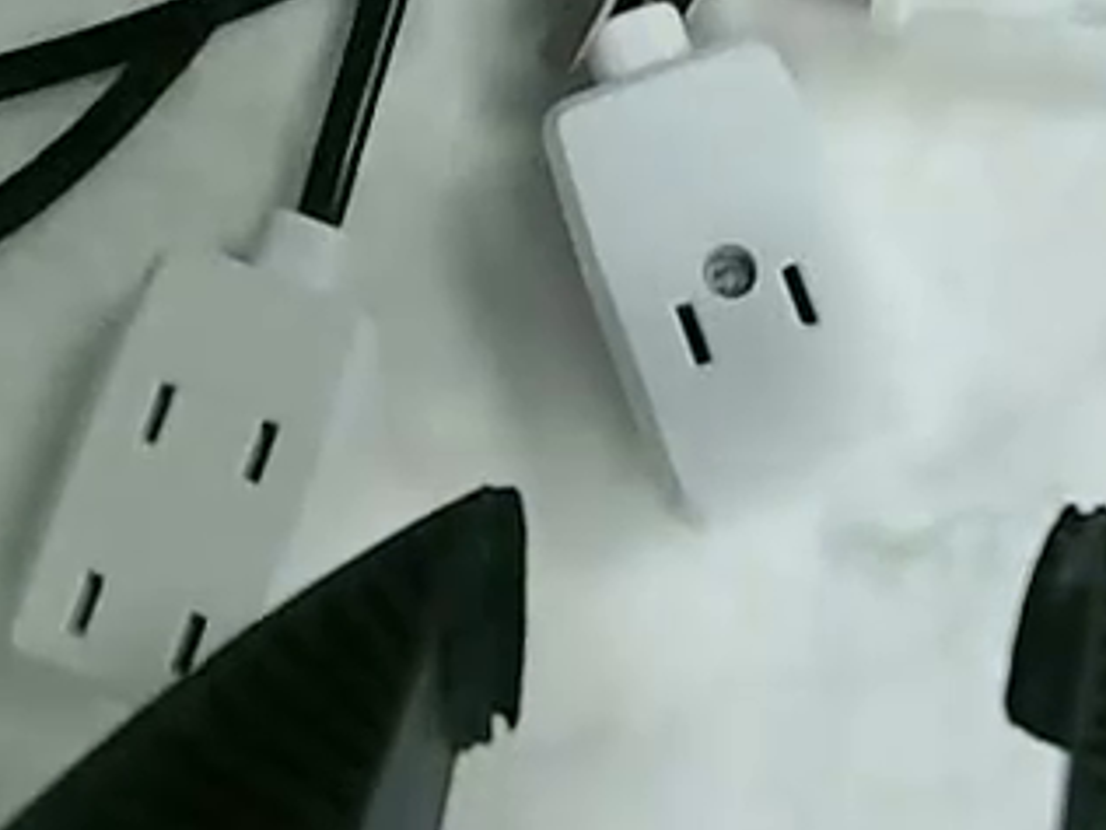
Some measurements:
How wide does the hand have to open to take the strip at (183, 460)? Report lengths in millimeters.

26 mm.

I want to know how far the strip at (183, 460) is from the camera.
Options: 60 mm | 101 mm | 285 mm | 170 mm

170 mm

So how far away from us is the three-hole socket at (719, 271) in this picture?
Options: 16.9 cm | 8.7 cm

16.9 cm

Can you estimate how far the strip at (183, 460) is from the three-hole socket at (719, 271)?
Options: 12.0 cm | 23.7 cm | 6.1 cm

6.1 cm

